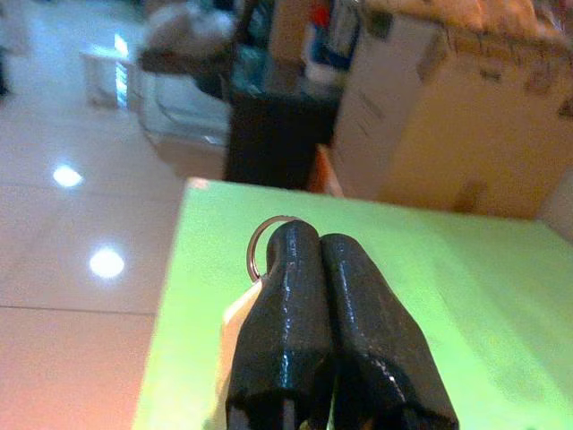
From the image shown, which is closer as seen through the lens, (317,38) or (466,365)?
(466,365)

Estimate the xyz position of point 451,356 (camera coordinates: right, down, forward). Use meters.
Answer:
(0.149, 0.129, 0.337)

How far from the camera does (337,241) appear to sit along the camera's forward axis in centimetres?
8.8

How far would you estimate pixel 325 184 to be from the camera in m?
0.838

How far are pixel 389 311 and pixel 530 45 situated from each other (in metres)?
0.597

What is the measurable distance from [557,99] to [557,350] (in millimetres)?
371

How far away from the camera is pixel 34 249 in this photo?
3.323 ft

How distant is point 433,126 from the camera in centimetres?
53.7

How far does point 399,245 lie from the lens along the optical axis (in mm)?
479

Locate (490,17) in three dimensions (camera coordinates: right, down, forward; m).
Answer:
(0.295, -0.301, 0.534)

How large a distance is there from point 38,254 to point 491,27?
118.2 centimetres

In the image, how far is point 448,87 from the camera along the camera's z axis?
1.653ft

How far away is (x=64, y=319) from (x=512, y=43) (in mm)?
1062

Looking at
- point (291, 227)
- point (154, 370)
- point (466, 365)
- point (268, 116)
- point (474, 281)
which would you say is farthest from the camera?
point (268, 116)

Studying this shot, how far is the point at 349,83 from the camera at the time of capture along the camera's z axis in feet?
2.644

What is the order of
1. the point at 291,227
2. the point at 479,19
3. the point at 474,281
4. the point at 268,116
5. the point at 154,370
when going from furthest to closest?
the point at 268,116 > the point at 479,19 > the point at 474,281 > the point at 154,370 > the point at 291,227

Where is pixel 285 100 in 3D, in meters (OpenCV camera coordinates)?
(-0.018, -0.283, 0.868)

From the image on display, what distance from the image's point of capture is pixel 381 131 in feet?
2.012

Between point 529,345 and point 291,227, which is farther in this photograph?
point 529,345

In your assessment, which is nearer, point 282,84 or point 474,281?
point 474,281

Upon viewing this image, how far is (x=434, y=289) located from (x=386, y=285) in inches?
14.87

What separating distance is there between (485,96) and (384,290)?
552 mm

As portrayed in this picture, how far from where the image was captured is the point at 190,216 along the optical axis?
16.74 inches
